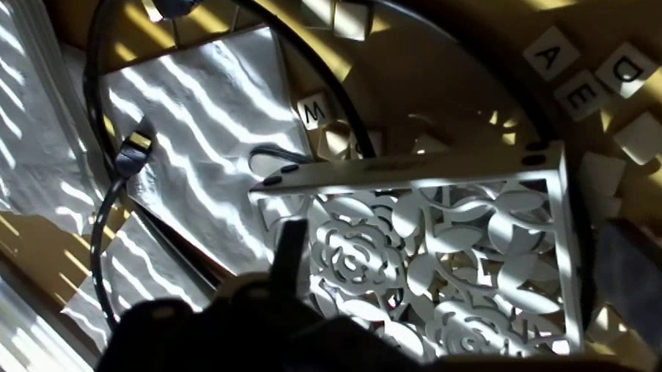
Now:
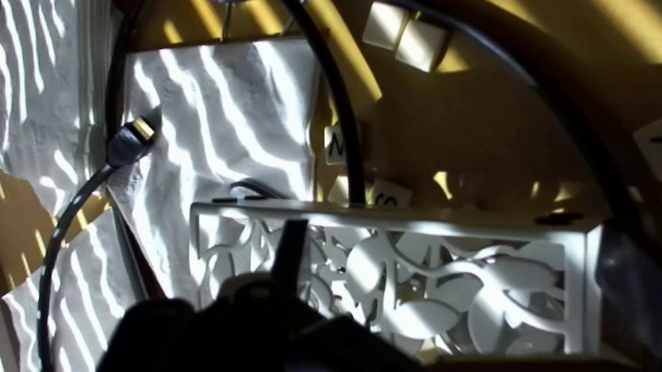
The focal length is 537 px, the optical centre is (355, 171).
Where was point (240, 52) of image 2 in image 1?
[205, 53]
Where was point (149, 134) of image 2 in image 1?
[147, 143]
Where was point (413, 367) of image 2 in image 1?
on the gripper
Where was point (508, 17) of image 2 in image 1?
out of view
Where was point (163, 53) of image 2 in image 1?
[125, 72]
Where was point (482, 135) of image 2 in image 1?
[419, 78]
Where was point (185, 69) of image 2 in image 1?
[155, 81]
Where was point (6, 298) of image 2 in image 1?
[64, 311]
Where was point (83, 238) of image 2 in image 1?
[117, 244]
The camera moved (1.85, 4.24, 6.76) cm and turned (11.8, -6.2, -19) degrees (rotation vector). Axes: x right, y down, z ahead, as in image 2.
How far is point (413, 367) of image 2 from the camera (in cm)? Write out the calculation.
In image 1: it moves with the camera, so can't triangulate
Depth by eye ≈ 8.6 cm
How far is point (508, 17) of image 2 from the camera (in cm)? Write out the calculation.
In image 1: out of view, so can't triangulate
Depth by eye ≈ 21.6 cm
